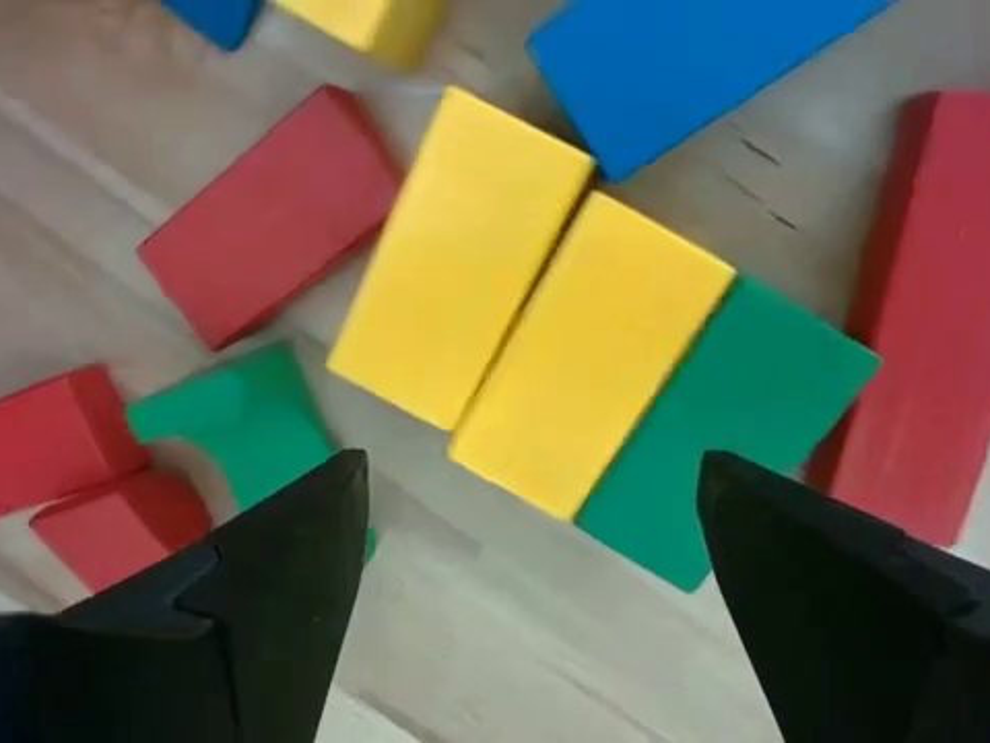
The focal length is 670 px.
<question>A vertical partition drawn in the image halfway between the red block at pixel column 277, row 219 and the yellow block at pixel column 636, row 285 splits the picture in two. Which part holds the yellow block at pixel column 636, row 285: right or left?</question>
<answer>right</answer>
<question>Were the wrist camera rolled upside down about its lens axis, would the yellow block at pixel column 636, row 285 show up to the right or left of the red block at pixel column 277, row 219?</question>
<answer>left</answer>
